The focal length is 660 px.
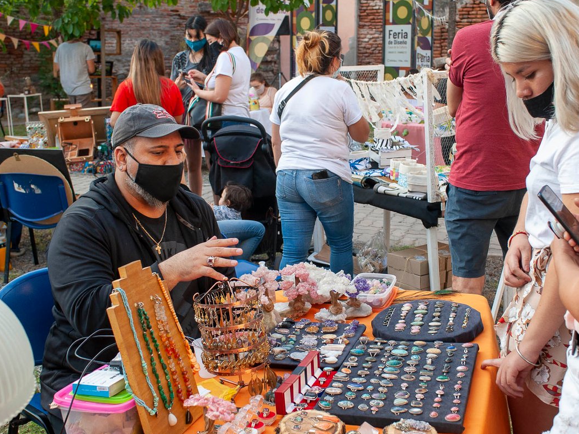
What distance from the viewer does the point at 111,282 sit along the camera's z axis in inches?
83.4

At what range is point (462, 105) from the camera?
10.9ft

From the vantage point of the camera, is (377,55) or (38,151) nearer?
(38,151)

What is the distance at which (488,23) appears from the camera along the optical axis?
3169 millimetres

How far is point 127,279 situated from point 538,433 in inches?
52.1

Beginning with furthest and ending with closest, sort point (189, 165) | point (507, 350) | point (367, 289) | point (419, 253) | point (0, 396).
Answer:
point (189, 165)
point (419, 253)
point (367, 289)
point (507, 350)
point (0, 396)

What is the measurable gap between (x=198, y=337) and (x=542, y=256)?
1.18m

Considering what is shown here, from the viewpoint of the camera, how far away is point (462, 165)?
3271mm

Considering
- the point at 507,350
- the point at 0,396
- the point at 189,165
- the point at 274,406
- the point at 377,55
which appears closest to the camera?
the point at 0,396

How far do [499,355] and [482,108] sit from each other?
4.76 ft

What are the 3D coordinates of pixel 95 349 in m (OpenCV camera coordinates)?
(-0.60, 0.41, 2.08)

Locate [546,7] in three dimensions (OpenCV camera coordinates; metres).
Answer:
(0.73, -0.59, 1.83)

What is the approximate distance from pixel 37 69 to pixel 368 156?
15566 mm

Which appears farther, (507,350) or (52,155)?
(52,155)

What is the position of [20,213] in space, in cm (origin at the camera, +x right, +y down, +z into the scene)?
(-218, -3, 545)

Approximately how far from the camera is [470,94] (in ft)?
10.6

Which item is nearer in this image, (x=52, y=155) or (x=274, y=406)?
(x=274, y=406)

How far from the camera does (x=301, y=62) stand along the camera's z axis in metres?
3.98

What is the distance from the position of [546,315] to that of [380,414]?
549 millimetres

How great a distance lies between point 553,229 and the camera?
1601 mm

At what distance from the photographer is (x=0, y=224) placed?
22.0 ft

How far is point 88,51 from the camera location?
11801 mm

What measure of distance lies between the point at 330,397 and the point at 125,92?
4.29m
